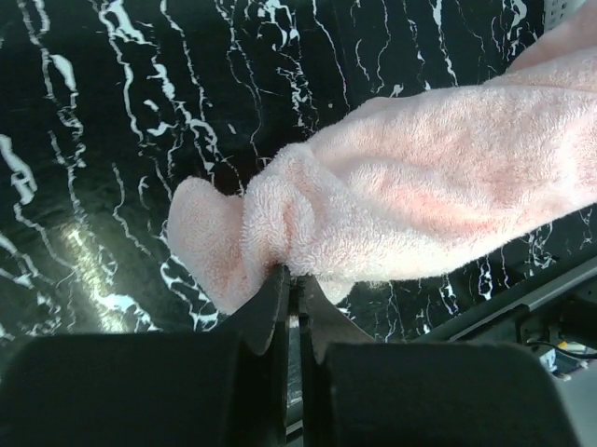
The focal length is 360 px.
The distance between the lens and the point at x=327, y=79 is 0.355 meters.
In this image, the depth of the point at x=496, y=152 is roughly 0.176 meters.
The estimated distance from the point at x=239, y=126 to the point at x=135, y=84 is 0.090 meters.
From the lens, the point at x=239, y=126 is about 0.329 meters away.
